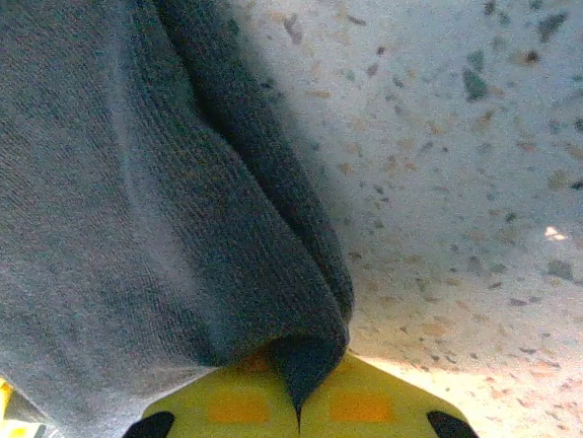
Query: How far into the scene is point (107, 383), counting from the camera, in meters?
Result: Around 0.12 m
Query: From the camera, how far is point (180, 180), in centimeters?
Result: Around 7 cm
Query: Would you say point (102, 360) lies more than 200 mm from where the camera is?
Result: No
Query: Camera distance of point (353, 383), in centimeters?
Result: Around 7 cm
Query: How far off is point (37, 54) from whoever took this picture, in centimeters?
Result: Around 7 cm
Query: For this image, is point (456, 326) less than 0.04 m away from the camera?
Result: No
